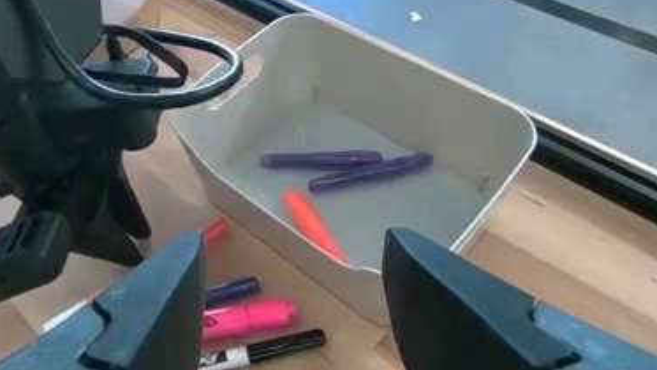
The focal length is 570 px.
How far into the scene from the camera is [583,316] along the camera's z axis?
362 millimetres

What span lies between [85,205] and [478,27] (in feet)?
5.792

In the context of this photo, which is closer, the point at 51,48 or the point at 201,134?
the point at 51,48

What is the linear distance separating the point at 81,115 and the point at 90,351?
25.3 cm

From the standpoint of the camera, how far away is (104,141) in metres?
0.298

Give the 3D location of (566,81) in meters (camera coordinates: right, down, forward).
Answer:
(0.668, -0.297, 1.720)

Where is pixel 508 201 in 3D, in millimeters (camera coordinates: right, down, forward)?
(120, 11, 410)

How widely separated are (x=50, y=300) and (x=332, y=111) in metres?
0.250

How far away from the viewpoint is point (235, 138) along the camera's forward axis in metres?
0.423

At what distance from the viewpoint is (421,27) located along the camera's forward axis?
1.886m

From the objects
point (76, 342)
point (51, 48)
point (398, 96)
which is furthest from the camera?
point (398, 96)

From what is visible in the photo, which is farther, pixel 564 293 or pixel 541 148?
pixel 541 148

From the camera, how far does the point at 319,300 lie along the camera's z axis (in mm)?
367

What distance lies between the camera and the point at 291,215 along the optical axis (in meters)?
0.400

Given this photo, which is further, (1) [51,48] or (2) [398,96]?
(2) [398,96]

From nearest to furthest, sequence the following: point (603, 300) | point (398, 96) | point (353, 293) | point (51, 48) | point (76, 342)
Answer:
point (76, 342)
point (51, 48)
point (353, 293)
point (603, 300)
point (398, 96)

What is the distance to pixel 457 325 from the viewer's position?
80 millimetres

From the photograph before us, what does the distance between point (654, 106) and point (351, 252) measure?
1548 millimetres

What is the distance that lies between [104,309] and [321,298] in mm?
304

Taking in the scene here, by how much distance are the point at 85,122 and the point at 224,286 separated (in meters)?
0.140

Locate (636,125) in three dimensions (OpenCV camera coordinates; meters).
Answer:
(0.797, -0.158, 1.609)

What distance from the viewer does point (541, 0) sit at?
1.949 m

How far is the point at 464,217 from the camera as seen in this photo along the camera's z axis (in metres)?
0.398
